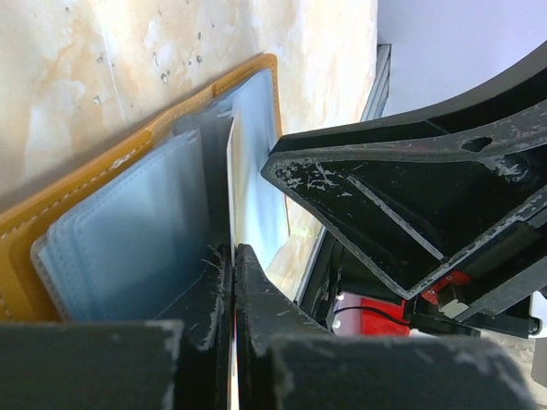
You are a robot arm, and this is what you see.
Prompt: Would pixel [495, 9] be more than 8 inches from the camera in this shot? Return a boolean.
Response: true

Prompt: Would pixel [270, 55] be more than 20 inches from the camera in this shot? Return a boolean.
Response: false

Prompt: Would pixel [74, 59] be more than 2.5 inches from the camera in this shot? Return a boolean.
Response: true

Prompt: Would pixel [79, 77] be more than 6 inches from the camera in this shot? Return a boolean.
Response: false

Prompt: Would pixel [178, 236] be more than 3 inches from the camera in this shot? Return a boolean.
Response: true

